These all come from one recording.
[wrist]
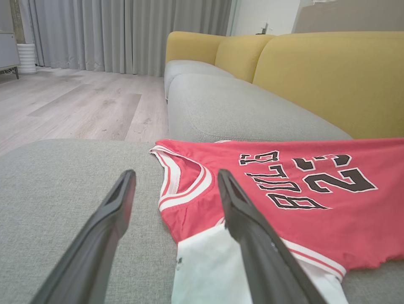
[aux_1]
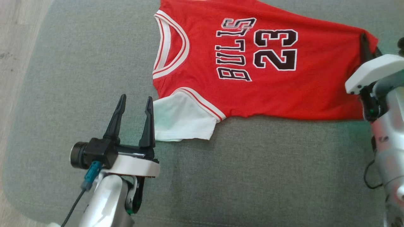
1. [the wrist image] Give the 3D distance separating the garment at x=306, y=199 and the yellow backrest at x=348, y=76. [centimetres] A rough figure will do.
75cm
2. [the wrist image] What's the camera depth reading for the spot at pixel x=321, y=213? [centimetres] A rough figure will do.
24cm
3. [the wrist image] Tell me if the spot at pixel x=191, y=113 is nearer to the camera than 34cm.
nope
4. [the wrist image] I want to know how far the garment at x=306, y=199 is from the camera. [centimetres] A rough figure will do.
26cm
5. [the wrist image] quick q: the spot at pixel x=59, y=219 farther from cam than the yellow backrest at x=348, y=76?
nope
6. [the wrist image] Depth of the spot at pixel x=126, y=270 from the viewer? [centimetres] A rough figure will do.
15cm
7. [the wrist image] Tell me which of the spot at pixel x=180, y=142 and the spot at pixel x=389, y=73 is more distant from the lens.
the spot at pixel x=389, y=73
